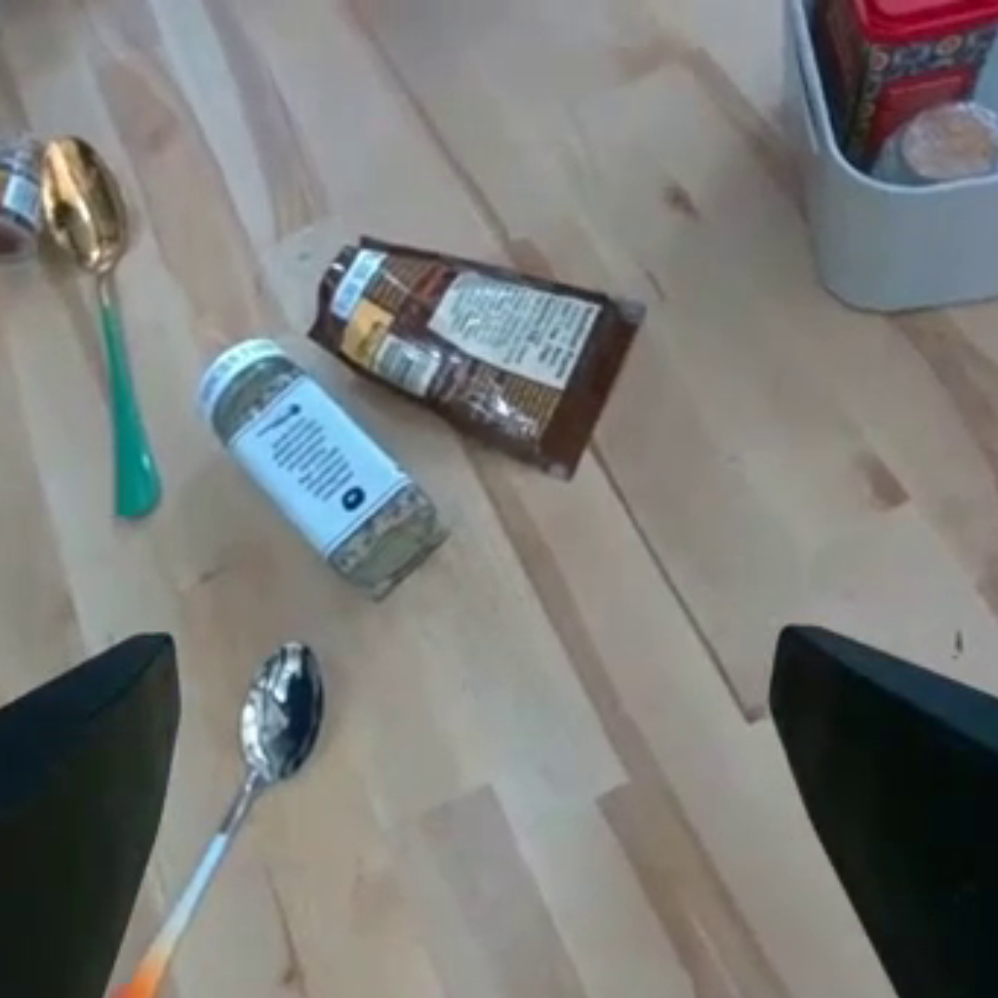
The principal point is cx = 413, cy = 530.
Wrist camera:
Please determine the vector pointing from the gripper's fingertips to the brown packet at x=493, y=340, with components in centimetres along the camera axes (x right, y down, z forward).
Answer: (2.4, -9.1, 27.9)
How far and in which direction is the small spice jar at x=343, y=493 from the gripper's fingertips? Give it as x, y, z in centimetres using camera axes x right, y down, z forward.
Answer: (-3.3, -2.8, 23.3)
